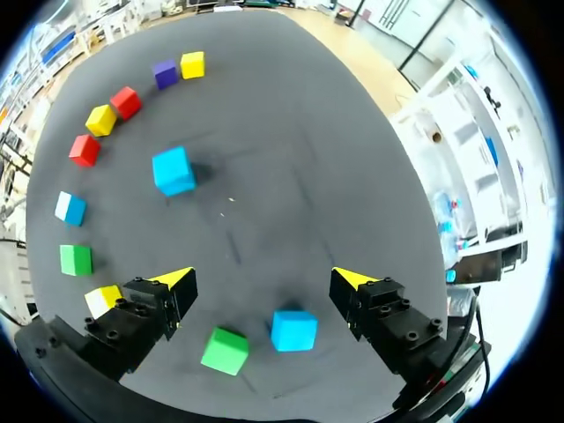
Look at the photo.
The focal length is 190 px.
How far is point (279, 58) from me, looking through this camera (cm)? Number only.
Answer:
25
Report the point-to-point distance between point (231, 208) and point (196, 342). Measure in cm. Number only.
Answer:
14
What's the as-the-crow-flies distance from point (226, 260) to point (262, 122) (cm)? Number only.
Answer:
15
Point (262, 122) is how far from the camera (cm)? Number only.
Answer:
20
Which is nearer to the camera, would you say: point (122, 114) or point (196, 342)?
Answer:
point (196, 342)
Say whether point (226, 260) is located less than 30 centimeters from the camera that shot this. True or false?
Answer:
true
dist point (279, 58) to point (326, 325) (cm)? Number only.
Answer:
39
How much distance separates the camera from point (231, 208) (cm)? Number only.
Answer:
17
